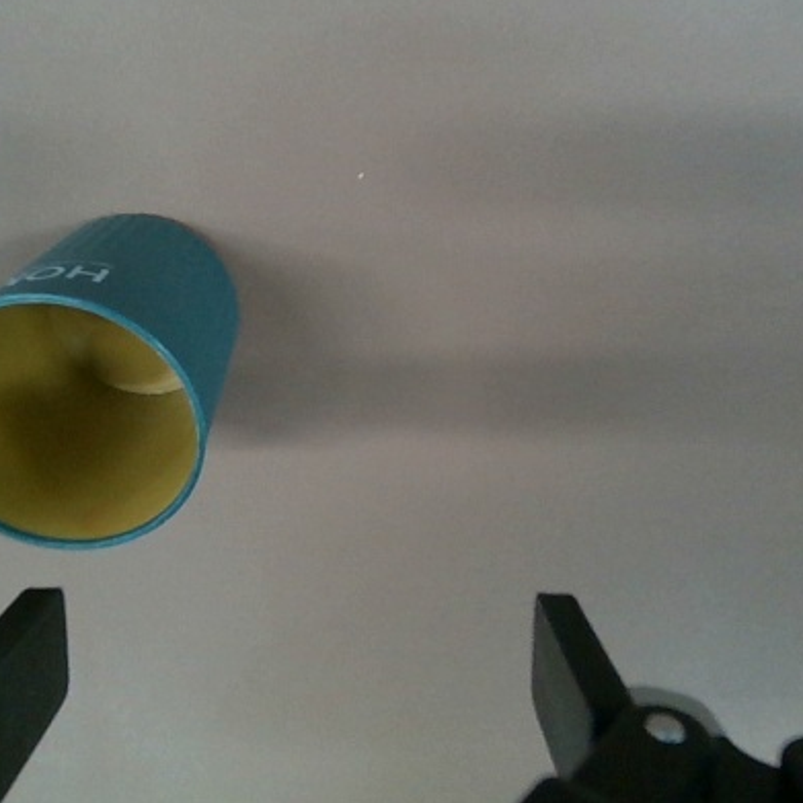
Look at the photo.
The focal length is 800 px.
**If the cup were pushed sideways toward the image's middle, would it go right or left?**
right

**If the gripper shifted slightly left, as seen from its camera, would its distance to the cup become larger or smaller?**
smaller

